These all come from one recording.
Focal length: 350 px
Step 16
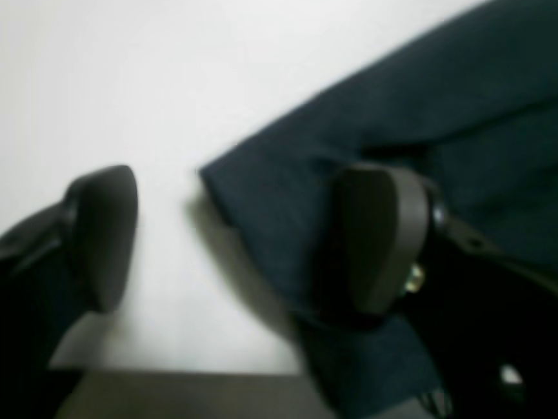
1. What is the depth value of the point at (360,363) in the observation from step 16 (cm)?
17
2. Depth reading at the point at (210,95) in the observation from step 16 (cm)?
15
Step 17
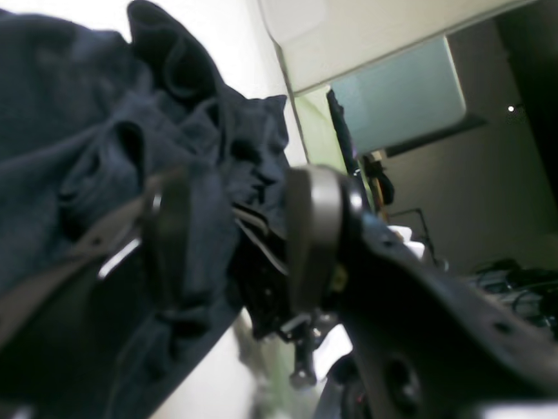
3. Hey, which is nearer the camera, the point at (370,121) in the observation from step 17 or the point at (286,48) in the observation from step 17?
point at (286,48) in the observation from step 17
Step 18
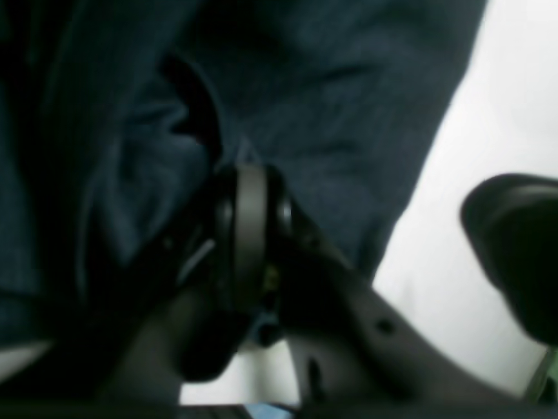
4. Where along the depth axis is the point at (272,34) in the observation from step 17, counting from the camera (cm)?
63
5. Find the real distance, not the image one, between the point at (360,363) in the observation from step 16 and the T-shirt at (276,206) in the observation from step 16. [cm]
9
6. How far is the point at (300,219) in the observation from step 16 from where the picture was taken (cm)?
15
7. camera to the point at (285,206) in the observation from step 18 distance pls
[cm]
10
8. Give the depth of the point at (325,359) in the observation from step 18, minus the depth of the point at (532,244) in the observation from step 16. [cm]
-8
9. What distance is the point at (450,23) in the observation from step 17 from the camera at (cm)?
56
